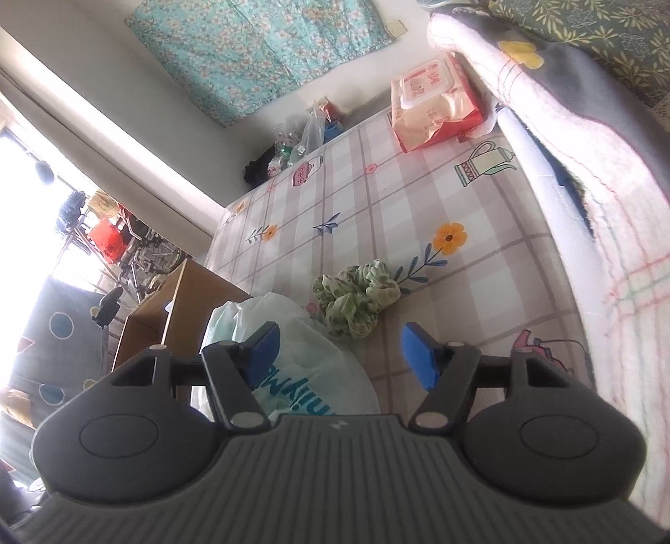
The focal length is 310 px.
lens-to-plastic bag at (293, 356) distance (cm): 24.6
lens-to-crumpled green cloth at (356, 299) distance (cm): 28.2
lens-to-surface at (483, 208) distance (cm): 27.9
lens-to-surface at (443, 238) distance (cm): 29.6
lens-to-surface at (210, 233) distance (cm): 188.1
